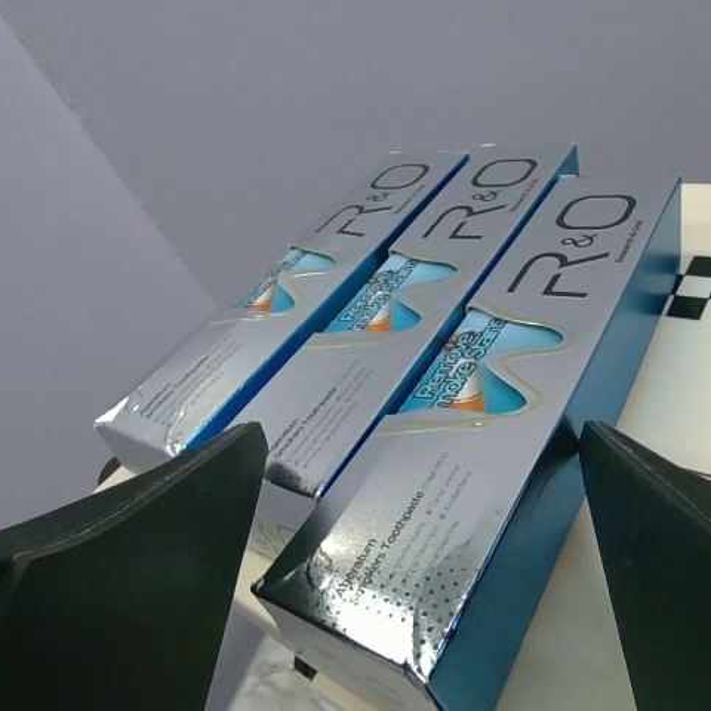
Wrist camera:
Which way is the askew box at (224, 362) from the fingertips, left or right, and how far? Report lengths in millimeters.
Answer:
About 65 mm to the left, I think.
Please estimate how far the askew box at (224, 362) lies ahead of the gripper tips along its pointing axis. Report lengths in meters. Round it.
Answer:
0.04 m more.
